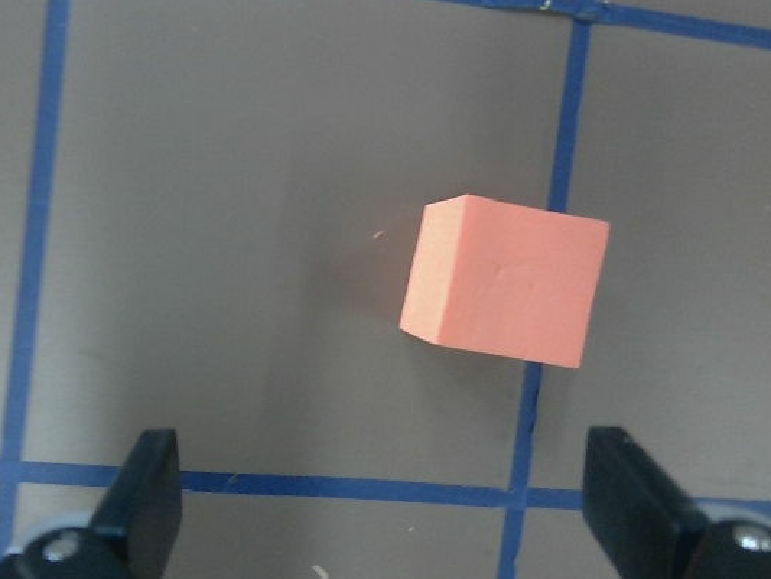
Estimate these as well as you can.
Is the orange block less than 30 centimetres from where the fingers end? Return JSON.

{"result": true}

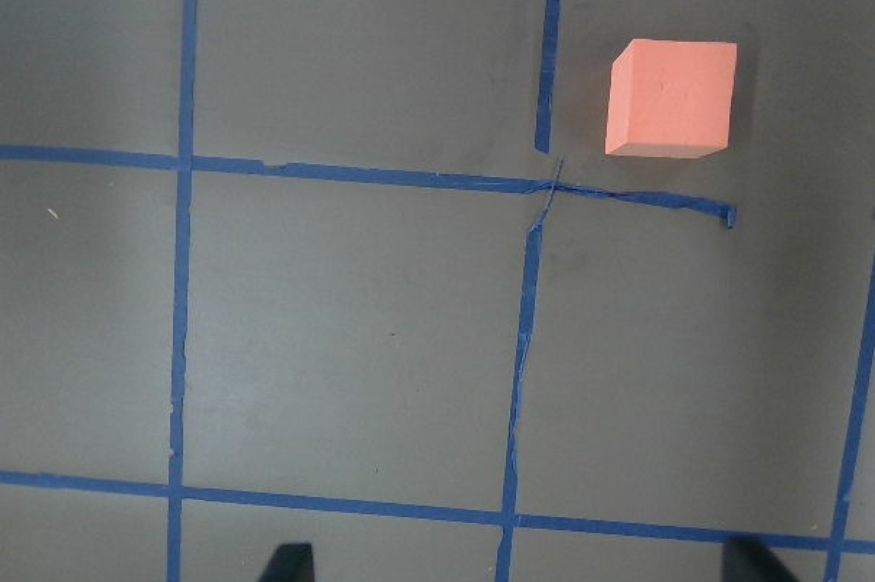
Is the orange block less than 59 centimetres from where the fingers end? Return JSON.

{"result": true}

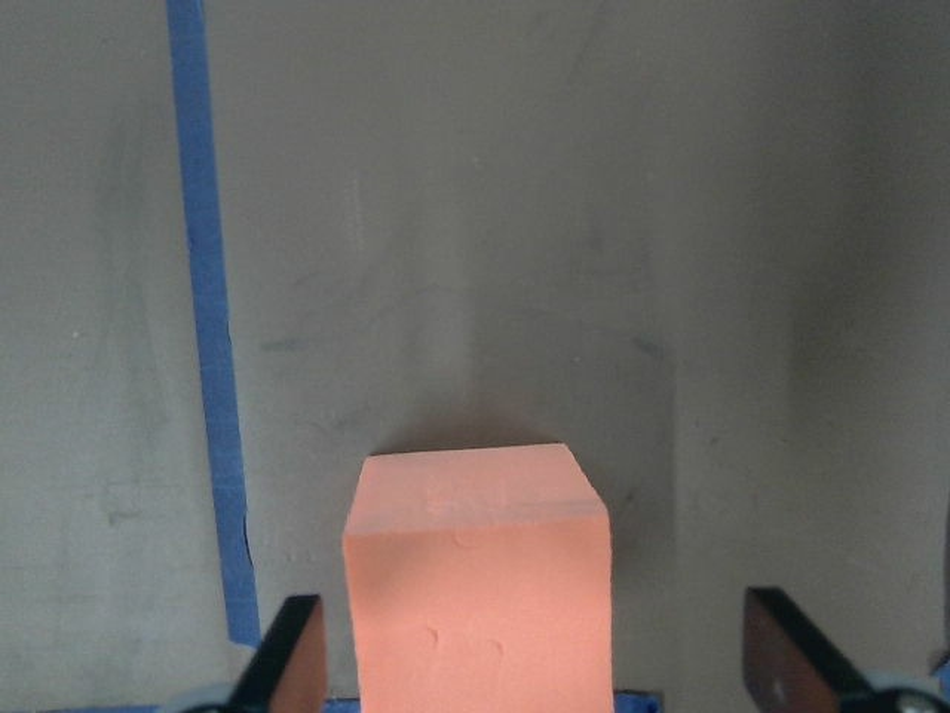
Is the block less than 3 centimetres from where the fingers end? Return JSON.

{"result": true}

